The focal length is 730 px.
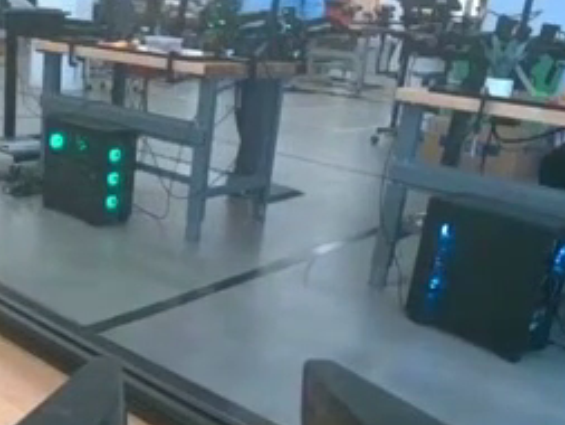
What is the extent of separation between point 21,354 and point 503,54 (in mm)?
2687

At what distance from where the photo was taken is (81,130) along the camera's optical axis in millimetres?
3374

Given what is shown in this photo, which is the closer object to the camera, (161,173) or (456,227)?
(456,227)

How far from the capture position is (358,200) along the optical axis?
4.28 m

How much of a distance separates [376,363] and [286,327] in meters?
0.34

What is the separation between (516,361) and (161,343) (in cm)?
127.1

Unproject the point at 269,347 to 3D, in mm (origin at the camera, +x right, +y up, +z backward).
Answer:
(-51, -459, -2486)

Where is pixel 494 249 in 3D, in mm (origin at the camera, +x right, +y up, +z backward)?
(731, -140, -2788)

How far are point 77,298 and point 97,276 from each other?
226mm

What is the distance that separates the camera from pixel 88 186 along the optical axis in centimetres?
339.6

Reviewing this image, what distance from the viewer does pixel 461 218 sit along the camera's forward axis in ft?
9.38

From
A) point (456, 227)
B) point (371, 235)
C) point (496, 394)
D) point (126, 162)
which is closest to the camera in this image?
point (496, 394)

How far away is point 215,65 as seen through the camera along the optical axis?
3226 millimetres

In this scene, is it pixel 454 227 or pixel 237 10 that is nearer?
pixel 454 227

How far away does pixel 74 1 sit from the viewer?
3640 millimetres

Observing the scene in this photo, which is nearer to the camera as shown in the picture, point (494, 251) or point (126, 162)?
point (494, 251)

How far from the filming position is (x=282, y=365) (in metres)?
2.38

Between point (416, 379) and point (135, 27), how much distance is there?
2201mm

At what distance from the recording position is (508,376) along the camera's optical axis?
262.5 cm

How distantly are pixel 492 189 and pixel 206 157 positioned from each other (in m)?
1.24

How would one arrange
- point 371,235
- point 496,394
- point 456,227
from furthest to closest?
point 371,235, point 456,227, point 496,394

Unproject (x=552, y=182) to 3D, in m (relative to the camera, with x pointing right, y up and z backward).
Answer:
(0.981, 0.101, -2.999)

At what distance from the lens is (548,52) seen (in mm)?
2891
